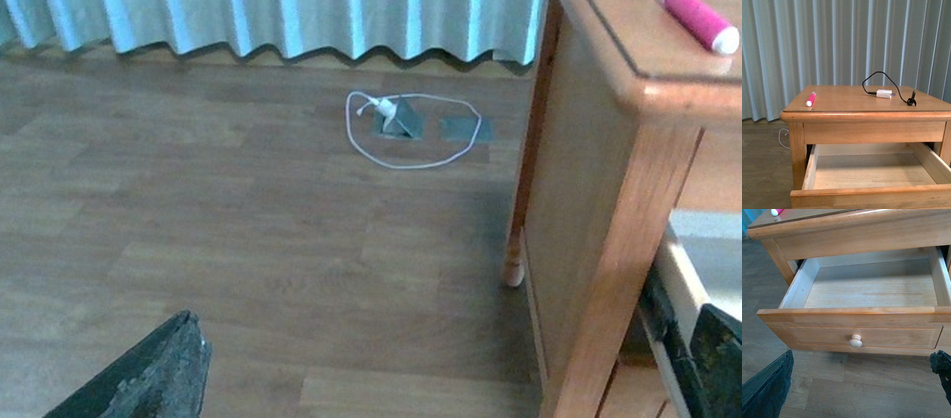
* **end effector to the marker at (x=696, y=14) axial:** 32.4 centimetres
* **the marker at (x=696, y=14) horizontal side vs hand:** right
